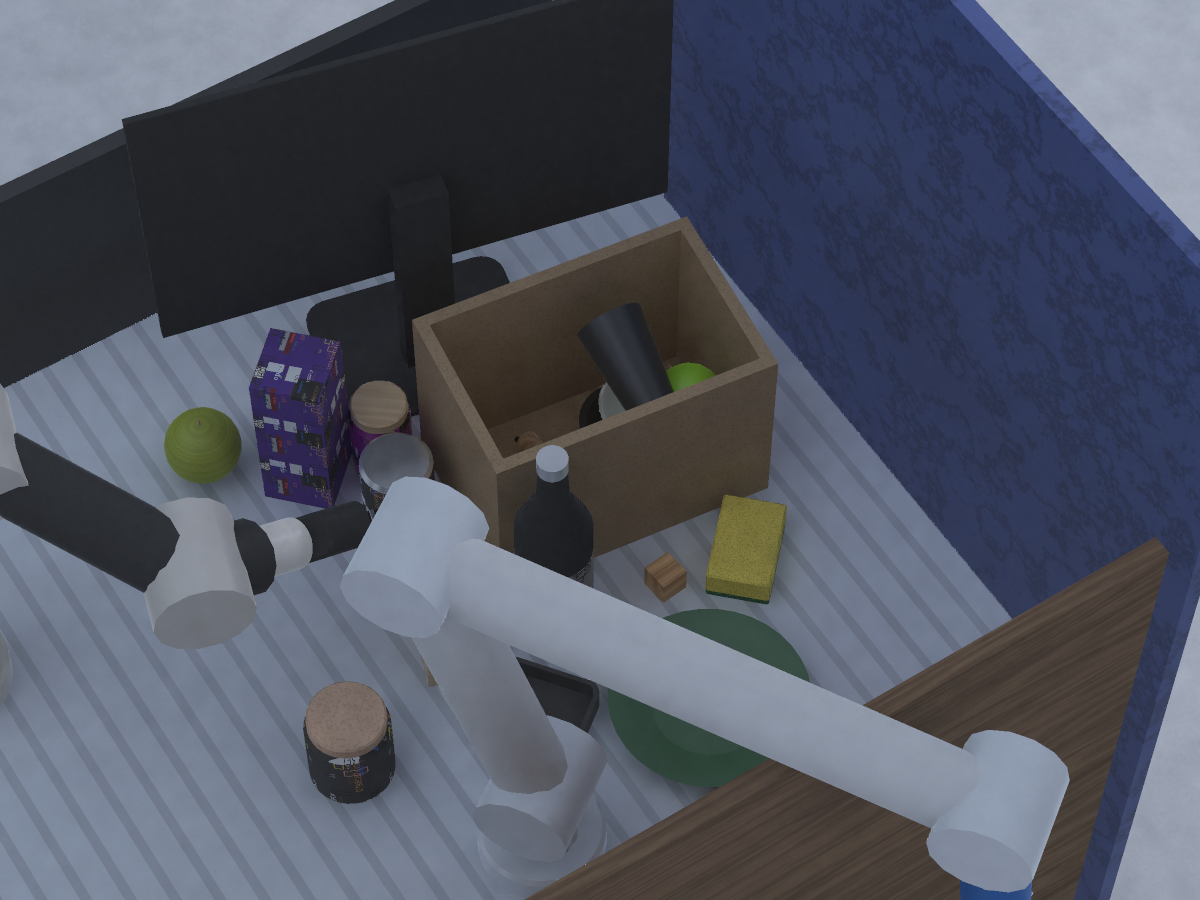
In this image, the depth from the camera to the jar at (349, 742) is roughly 3.1 meters.
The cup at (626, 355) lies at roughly 3.2 meters from the camera.
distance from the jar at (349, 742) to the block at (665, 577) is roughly 0.4 meters
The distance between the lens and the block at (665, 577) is 3.3 meters.
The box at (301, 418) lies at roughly 3.2 meters from the camera.
